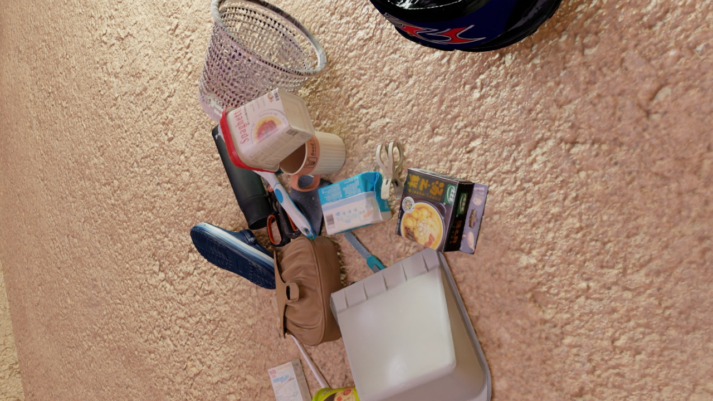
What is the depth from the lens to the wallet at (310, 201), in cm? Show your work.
Opposite edges: (320, 178), (320, 234)
Actual size parallel to the image plane ≈ 11.2 cm
Size in the image = 234 − 178 = 56 px
Focal length ≈ 510 px
Depth = focal length × actual size ÷ size in the image = 510 × 11.2 ÷ 56 = 102.0 cm
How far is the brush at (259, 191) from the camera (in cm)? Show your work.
Opposite edges: (215, 127), (314, 238)
Actual size parallel to the image plane ≈ 29.2 cm
Size in the image = √((314 − 215)² + (238 − 127)²) = 149 px
Depth = focal length × actual size ÷ size in the image = 510 × 29.2 ÷ 149 = 99.9 cm
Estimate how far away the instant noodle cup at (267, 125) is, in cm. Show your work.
Opposite edges: (227, 150), (310, 116)
Actual size parallel to the image plane ≈ 15.1 cm
Size in the image = √((310 − 227)² + (150 − 116)²) = 90 px
Depth = focal length × actual size ÷ size in the image = 510 × 15.1 ÷ 90 = 85.6 cm
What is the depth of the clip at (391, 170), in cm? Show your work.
Opposite edges: (396, 140), (396, 199)
Actual size parallel to the image plane ≈ 10.0 cm
Size in the image = 199 − 140 = 59 px
Depth = focal length × actual size ÷ size in the image = 510 × 10.0 ÷ 59 = 86.4 cm
